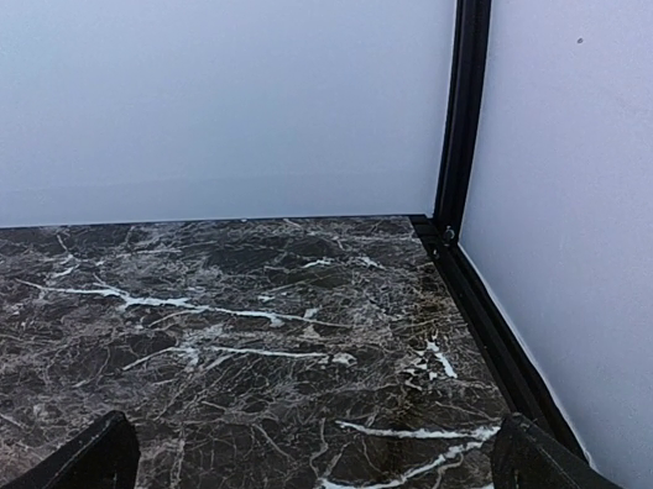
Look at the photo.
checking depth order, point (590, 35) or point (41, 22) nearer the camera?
point (590, 35)
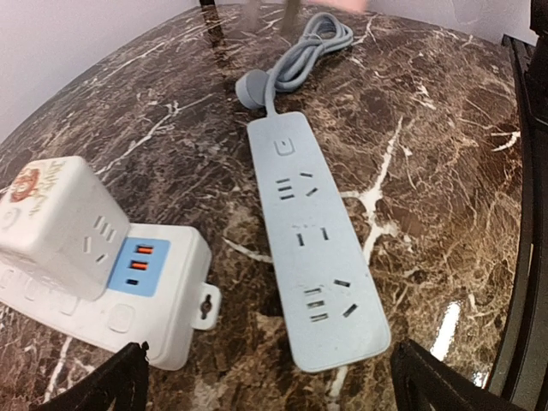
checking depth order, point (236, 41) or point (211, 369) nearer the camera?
point (211, 369)
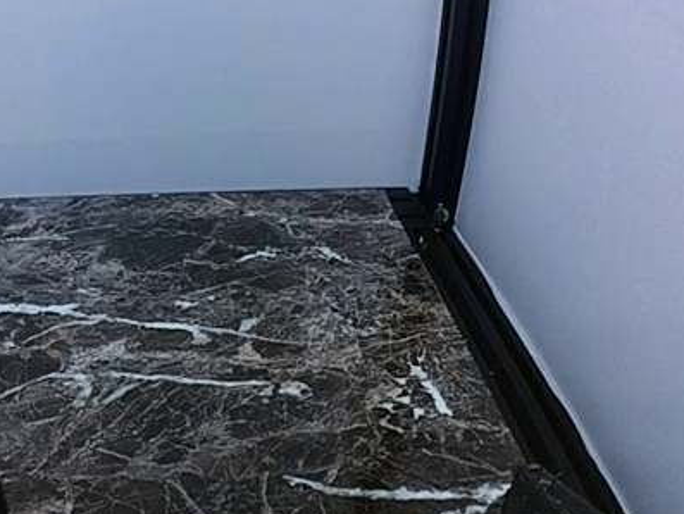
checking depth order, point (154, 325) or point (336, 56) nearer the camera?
point (154, 325)
